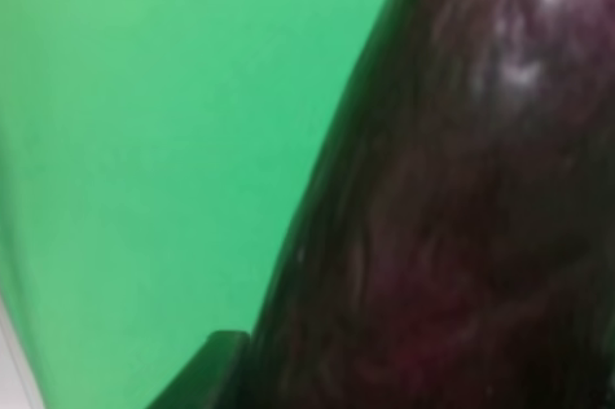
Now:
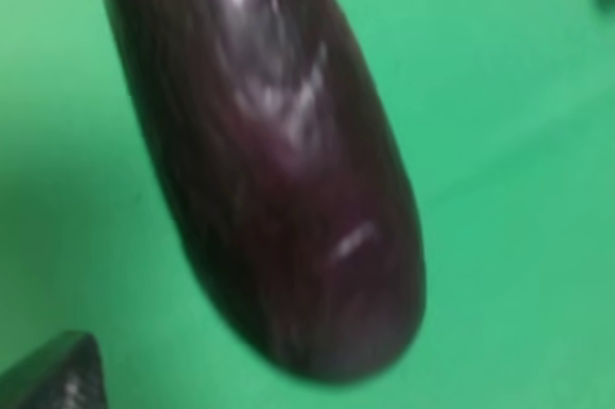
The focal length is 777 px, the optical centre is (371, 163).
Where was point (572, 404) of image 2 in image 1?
out of view
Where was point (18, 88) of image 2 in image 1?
[225, 60]
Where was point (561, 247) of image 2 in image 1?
out of view
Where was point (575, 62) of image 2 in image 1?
out of view
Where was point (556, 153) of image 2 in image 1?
out of view
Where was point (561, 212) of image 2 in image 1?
out of view
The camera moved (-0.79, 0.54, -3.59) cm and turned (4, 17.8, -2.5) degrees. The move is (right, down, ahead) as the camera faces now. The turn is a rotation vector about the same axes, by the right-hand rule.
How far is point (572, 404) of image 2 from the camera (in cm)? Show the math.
In image 1: out of view, so can't triangulate
Depth by eye ≈ 39.5 cm
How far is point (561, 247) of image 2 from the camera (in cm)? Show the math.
In image 1: out of view, so can't triangulate
Depth by eye ≈ 40.2 cm
